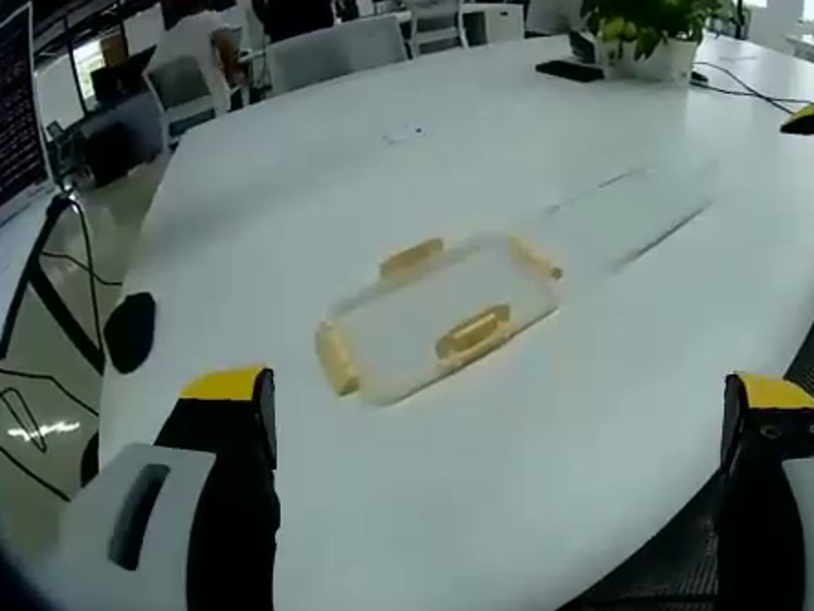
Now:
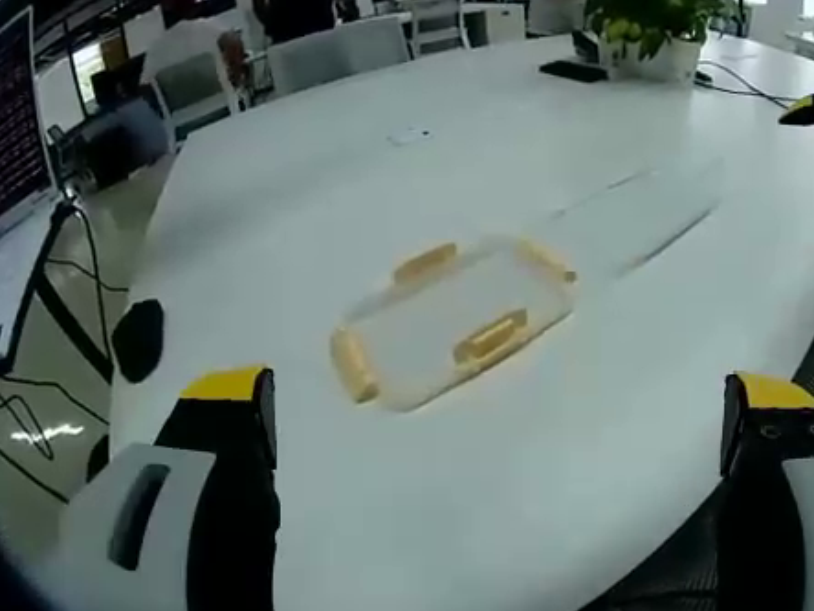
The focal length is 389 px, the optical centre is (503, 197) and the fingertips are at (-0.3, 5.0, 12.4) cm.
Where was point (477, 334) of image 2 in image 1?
[458, 329]
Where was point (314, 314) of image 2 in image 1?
[302, 308]
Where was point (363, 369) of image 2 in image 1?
[347, 362]
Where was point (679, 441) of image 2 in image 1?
[678, 440]
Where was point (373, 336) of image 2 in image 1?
[358, 329]
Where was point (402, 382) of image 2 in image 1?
[386, 376]
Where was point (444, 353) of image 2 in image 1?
[428, 347]
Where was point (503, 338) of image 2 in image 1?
[485, 333]
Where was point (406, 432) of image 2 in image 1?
[393, 427]
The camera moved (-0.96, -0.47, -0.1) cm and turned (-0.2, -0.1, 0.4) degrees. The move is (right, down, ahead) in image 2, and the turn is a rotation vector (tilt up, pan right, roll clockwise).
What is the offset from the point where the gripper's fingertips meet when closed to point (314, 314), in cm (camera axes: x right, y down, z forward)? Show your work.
Match in image 1: (302, 308)
Lens distortion: too large to triangulate
Depth by eye ≈ 29.8 cm
Right of the camera ≈ -16.4 cm
Down from the camera ≈ 10.2 cm
Offset = (right, down, depth) − fingertips = (-16.4, 10.2, 29.8) − (-0.3, 5.0, 12.4) = (-16.1, 5.2, 17.4) cm
Between the fingers? no
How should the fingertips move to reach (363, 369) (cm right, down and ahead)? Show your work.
Match in image 1: (347, 362)
Lens distortion: too large to triangulate
Depth by eye ≈ 24.5 cm
Right of the camera ≈ -10.0 cm
Down from the camera ≈ 12.3 cm
Offset = (right, down, depth) − fingertips = (-10.0, 12.3, 24.5) − (-0.3, 5.0, 12.4) = (-9.7, 7.3, 12.1) cm
Between the fingers? no
